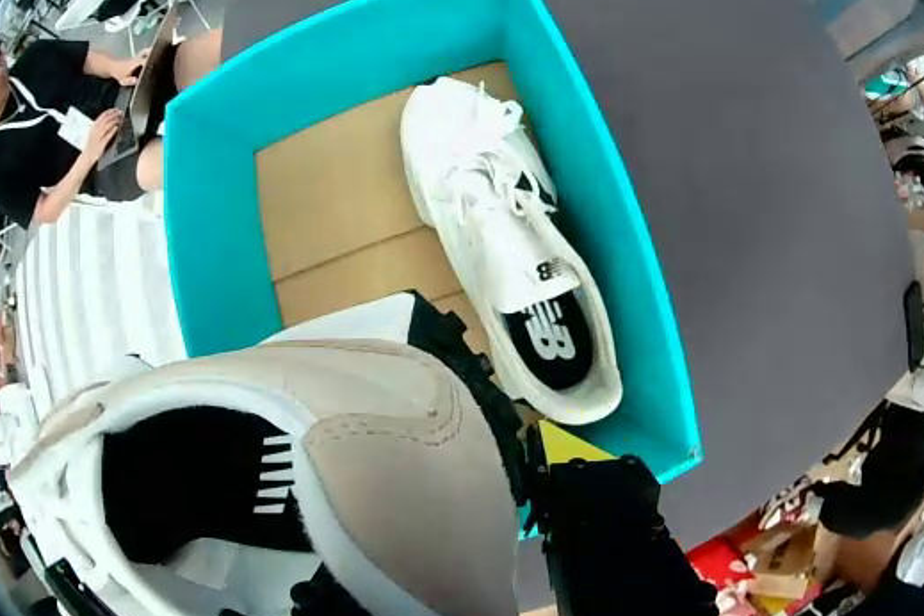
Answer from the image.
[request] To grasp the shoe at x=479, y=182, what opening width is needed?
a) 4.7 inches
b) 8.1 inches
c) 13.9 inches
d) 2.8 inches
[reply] d
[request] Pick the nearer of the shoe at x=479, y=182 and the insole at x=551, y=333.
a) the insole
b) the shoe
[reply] b
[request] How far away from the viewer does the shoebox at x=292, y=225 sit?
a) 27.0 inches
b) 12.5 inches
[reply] b
